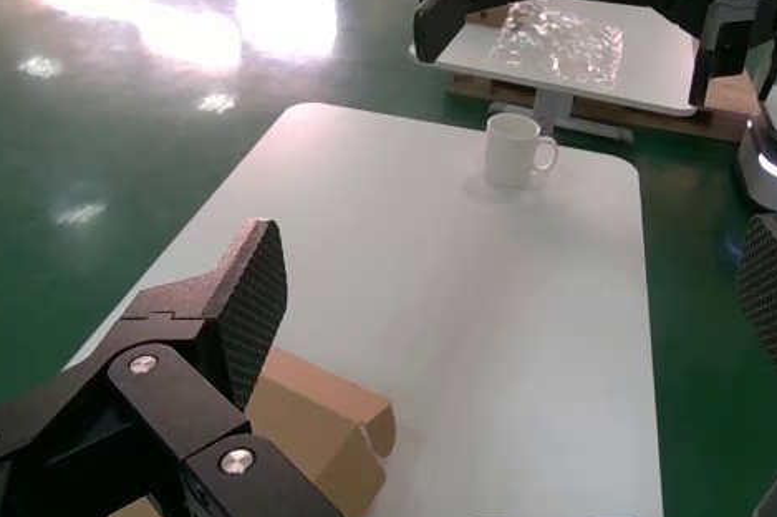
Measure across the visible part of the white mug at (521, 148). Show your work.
Physical size ≈ 10.2 cm
Edges: (521, 115), (521, 186)
Size in the image = 186 − 115 = 71 px
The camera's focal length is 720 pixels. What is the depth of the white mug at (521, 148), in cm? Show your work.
Depth = focal length × physical size / size in the image = 720 × 10.2 / 71 = 103.4 cm
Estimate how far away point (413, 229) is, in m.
0.95
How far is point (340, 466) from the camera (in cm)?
58.3
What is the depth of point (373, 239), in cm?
92.1
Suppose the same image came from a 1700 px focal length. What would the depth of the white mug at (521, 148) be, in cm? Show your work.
Depth = focal length × physical size / size in the image = 1700 × 10.2 / 71 = 244.2 cm
